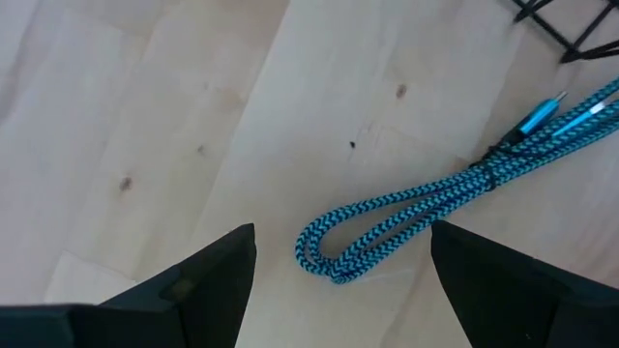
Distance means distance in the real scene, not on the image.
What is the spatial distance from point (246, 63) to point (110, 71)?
5.3 cm

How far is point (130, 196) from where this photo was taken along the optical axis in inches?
4.74

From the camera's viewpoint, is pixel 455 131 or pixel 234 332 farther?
pixel 455 131

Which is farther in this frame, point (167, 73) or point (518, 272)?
point (167, 73)

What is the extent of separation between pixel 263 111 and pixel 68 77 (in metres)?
0.08

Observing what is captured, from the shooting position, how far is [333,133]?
0.12m

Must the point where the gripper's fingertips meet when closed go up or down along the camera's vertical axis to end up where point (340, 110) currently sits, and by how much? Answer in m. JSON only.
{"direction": "up", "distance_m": 0.045}

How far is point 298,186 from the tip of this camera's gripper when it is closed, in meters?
0.03

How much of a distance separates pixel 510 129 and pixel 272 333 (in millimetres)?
121

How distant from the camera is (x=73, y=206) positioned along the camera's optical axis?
0.392 feet

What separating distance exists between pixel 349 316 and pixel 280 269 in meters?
0.03

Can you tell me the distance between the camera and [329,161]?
0.12 meters

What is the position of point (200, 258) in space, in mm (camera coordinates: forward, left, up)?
(78, 28, -20)

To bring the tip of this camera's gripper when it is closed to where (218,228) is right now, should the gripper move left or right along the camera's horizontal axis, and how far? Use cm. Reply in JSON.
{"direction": "left", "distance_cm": 4.6}

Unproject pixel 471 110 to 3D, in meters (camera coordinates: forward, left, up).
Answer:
(0.122, -0.062, 0.026)

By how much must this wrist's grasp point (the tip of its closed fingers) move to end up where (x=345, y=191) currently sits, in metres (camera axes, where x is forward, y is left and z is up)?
(0.012, -0.003, 0.013)

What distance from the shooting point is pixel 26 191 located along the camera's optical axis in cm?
11.9

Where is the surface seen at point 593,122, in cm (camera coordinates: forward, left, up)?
(11.6, -10.6, 2.1)

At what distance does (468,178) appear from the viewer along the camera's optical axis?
4.58 inches

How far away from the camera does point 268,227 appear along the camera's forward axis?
0.12 m

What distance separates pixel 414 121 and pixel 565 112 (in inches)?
2.34

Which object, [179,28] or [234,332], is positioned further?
[179,28]

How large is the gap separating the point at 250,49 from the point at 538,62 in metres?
0.11

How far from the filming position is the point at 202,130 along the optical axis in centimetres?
12.2

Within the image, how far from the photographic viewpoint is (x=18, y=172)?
4.70 inches
